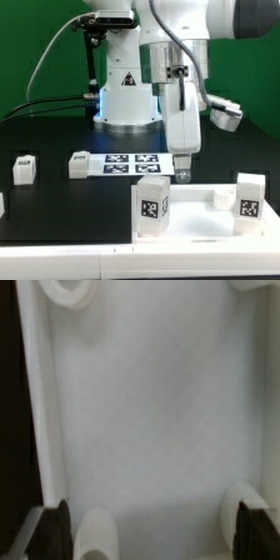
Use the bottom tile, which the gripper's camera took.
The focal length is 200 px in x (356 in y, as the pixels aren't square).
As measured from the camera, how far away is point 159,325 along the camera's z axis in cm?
13.8

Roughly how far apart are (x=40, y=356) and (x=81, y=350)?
0.03 metres

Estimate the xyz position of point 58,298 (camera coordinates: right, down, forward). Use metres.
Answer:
(-0.045, -0.036, 0.106)

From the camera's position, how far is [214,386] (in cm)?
14.8

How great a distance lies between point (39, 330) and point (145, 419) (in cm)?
7.5

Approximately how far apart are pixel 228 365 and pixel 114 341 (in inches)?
3.30

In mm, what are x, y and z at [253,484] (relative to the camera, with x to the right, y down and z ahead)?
(90, 30, 161)

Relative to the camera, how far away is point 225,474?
15.8 cm

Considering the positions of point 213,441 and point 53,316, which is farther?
point 213,441

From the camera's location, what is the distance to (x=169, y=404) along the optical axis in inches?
5.76

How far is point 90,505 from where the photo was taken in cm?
15.1

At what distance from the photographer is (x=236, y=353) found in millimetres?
146

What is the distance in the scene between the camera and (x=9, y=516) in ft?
0.49

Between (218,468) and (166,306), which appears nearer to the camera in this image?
(166,306)

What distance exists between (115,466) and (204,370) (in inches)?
3.04

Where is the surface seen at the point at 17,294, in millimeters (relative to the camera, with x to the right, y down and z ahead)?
(-81, -45, 128)

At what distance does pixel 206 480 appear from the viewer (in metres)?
0.16

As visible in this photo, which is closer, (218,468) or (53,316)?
(53,316)

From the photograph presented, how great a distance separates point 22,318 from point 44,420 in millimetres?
32

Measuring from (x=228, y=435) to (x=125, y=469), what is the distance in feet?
0.27

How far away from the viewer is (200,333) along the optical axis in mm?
141
